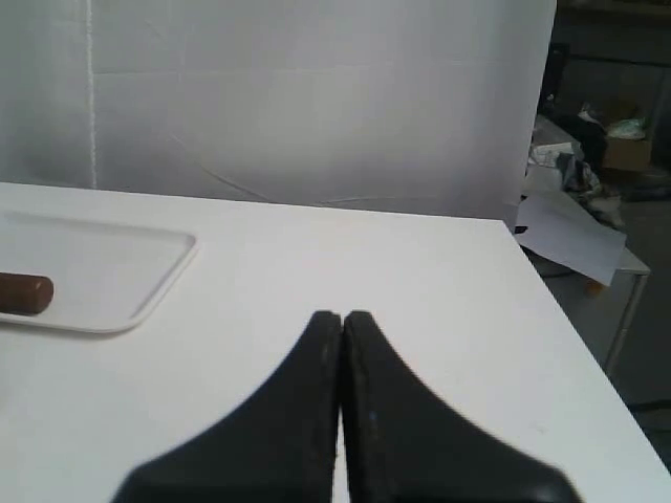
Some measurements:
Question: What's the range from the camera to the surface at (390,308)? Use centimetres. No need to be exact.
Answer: 51

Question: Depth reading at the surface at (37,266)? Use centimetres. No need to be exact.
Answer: 53

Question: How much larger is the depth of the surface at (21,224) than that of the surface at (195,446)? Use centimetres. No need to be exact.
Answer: 54

